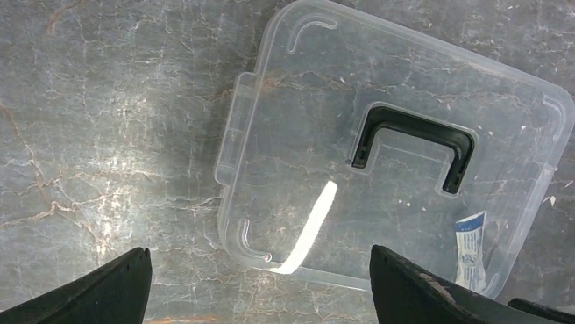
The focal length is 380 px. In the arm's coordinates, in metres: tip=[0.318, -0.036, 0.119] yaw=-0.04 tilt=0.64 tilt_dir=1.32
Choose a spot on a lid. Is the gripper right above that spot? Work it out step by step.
Lid: at (395, 138)
Going straight down, the gripper lands at: (234, 194)
Offset right in the image ≈ 0.101 m
Offset up in the image ≈ 0.036 m
Image right, in the arm's axes = (cos(yaw), sin(yaw)) = (cos(-0.04), sin(-0.04)) = (0.999, -0.040)
Image up, in the arm's axes = (-sin(yaw), cos(yaw)) = (0.040, 0.999)
Move = offset right × image right + offset up × image up = 0.101 × (0.999, -0.040) + 0.036 × (0.040, 0.999) = (0.102, 0.032) m
Goal = tip + move = (0.318, -0.036) + (0.102, 0.032) = (0.420, -0.004) m
Distance to move = √(0.102² + 0.032²) = 0.107 m
Lined up (within 0.02 m)? 0.107 ≥ 0.02, so no
